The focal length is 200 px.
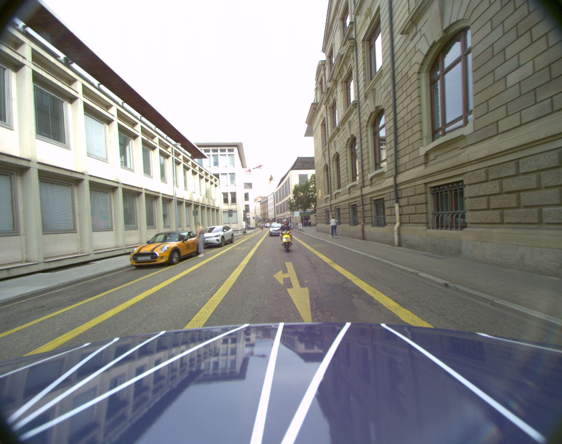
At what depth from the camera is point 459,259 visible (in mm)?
6195

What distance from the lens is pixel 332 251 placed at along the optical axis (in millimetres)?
11059

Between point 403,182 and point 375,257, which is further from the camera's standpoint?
point 403,182

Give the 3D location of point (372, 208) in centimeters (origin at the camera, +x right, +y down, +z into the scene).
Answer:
(547, -94, 1191)

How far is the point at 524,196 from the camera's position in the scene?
4587mm

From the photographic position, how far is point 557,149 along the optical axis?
13.1 ft

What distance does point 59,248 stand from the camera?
324 inches

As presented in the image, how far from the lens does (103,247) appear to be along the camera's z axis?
33.7ft

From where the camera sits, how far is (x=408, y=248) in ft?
28.2

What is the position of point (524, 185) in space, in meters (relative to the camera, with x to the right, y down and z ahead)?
(5.61, -0.89, 4.56)

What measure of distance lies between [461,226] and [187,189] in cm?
2131

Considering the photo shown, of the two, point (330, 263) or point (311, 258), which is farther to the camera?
point (311, 258)

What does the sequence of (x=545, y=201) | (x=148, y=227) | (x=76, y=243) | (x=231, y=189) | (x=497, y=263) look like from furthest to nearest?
(x=231, y=189)
(x=148, y=227)
(x=76, y=243)
(x=497, y=263)
(x=545, y=201)

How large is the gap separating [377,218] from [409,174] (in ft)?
11.7

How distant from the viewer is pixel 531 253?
4441mm

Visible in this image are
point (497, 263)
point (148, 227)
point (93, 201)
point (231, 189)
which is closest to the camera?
point (497, 263)

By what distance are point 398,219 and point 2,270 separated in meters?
14.9

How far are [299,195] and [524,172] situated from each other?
48.0 metres

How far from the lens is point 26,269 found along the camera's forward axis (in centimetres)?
684

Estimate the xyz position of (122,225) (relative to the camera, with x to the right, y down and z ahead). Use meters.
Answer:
(-9.04, 0.06, 11.19)

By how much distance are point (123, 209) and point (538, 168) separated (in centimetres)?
1737

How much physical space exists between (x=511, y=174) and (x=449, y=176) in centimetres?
174

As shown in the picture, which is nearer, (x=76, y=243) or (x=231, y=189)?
(x=76, y=243)
